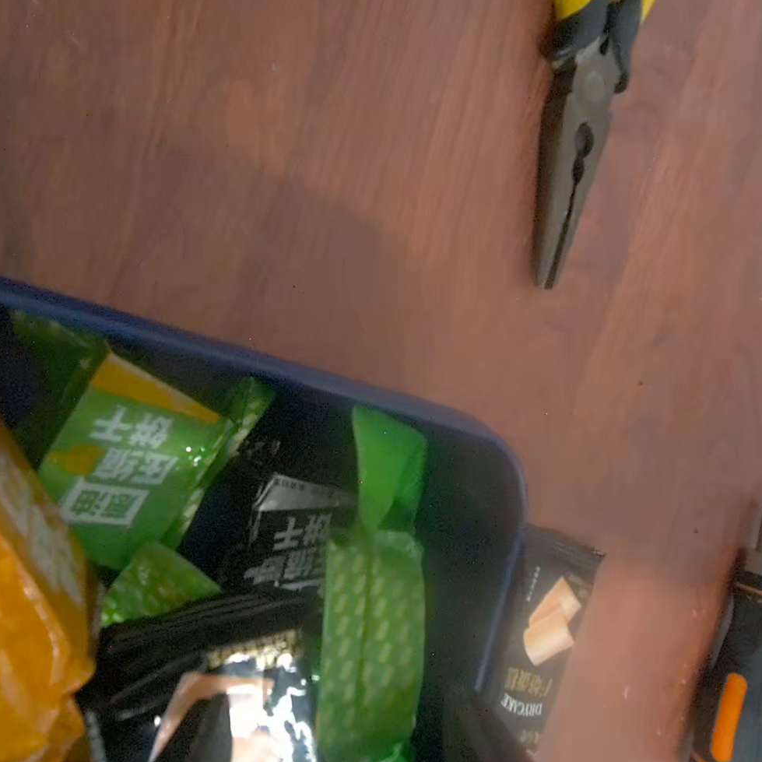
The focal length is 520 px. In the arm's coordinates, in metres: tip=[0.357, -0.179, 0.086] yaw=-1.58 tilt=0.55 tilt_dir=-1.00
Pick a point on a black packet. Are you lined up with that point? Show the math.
Black packet: at (261, 744)
Where the gripper would land: (290, 628)
Offset right in the image: about -0.009 m
Offset up in the image: about -0.021 m
Image right, in the arm's axes = (cos(yaw), sin(yaw)) = (cos(-1.58), sin(-1.58)) = (-0.009, -1.000)
Image up, in the arm's axes = (-sin(yaw), cos(yaw)) = (1.000, -0.009)
Move = offset right * image right + offset up * image up = -0.009 * (-0.009, -1.000) + (-0.021) * (1.000, -0.009) = (-0.021, 0.009) m
Goal = tip + move = (0.357, -0.179) + (-0.021, 0.009) = (0.336, -0.170) m
Length of the move = sqrt((-0.021)^2 + 0.009^2) = 0.023 m
Lined up (within 0.02 m)? 0.023 >= 0.02, so no
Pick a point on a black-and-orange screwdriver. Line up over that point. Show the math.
Black-and-orange screwdriver: at (739, 665)
Where the gripper would land: (290, 628)
Offset right in the image: about 0.257 m
Offset up in the image: about -0.105 m
Image right, in the arm's axes = (cos(yaw), sin(yaw)) = (cos(-1.58), sin(-1.58)) = (-0.009, -1.000)
Image up, in the arm's axes = (-sin(yaw), cos(yaw)) = (1.000, -0.009)
Move = offset right * image right + offset up * image up = 0.257 * (-0.009, -1.000) + (-0.105) * (1.000, -0.009) = (-0.107, -0.256) m
Goal = tip + move = (0.357, -0.179) + (-0.107, -0.256) = (0.250, -0.435) m
Length of the move = sqrt((-0.107)^2 + (-0.256)^2) = 0.277 m
Lined up already (within 0.02 m)? 0.277 >= 0.02, so no
